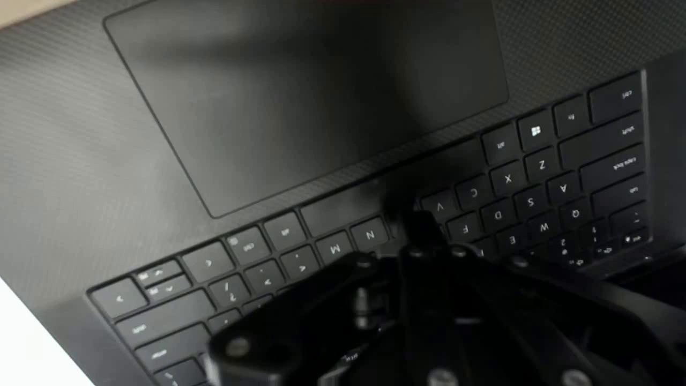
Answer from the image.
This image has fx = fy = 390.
depth reading for the spot at pixel <172, 182> = 6.7 inches
the spot at pixel <42, 191> z-depth = 6.5 inches
the spot at pixel <129, 141> distance from viewpoint = 6.4 inches
depth order the spot at pixel <395, 62> vs the spot at pixel <439, 190> - farther = the spot at pixel <439, 190>
the spot at pixel <363, 250> depth (from camera) = 7.8 inches
depth to the spot at pixel <174, 257> = 7.3 inches
Euclidean distance the spot at pixel <172, 182> to the spot at pixel <129, 141> = 0.9 inches
